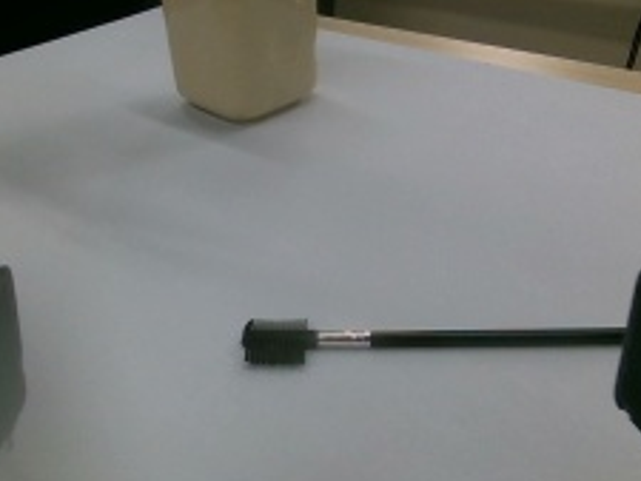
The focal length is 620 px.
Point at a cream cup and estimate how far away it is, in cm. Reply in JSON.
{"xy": [237, 18], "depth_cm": 37.2}
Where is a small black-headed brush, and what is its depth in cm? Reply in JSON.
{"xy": [428, 334], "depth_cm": 23.5}
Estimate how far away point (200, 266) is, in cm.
28.9
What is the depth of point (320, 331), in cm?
24.3
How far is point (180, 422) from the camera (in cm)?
21.5
